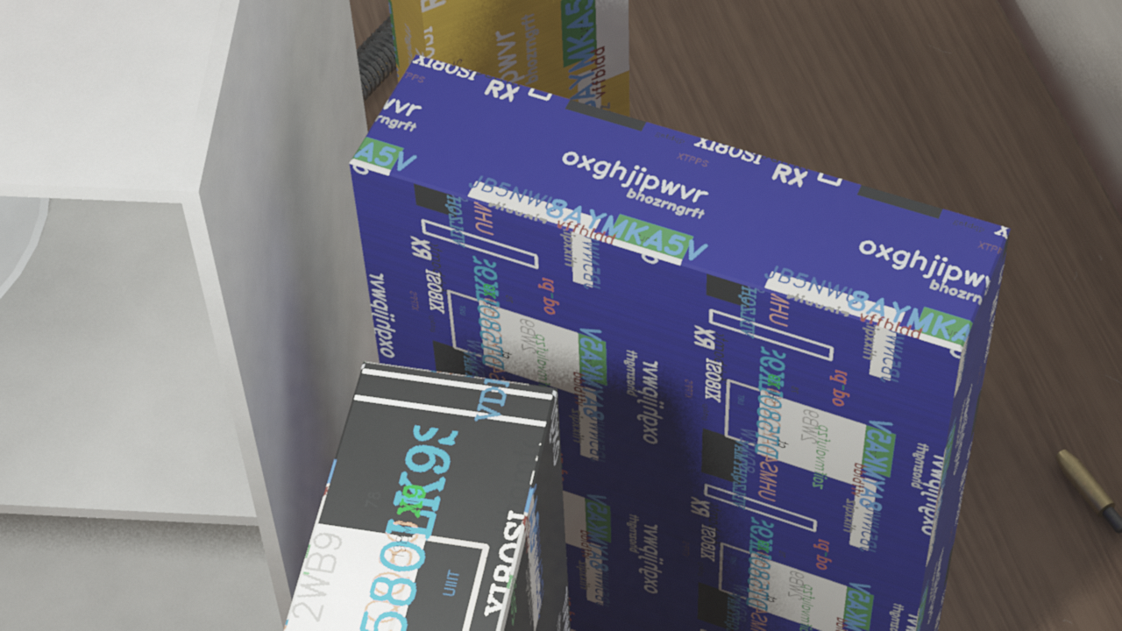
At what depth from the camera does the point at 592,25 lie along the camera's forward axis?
1.048m

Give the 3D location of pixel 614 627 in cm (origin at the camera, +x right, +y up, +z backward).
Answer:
(2.1, -12.1, -96.0)

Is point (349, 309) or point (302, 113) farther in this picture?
point (349, 309)

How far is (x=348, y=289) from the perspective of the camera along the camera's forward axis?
0.957 m

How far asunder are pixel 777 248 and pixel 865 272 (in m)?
0.028

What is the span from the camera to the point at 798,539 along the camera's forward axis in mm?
858

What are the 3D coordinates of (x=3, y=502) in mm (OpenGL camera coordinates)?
(-186, -62, -827)

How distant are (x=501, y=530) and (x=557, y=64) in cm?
41.7

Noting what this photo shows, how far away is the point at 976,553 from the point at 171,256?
350mm

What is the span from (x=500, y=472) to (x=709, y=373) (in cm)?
13.6

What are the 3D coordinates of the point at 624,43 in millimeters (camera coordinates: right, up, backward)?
(27, 117, -1067)

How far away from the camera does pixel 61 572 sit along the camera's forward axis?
3.299 ft

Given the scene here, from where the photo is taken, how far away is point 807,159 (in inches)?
44.73

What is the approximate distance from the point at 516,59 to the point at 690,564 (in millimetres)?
251

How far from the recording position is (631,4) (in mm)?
1199

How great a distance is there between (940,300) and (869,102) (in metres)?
0.416

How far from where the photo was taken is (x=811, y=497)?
834 millimetres

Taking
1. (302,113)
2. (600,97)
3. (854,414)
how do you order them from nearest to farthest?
1. (854,414)
2. (302,113)
3. (600,97)

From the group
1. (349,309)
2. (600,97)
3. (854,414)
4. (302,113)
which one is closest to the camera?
(854,414)

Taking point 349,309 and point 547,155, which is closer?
point 547,155

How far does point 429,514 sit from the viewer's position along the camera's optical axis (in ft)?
2.224

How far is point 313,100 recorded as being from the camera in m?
0.861
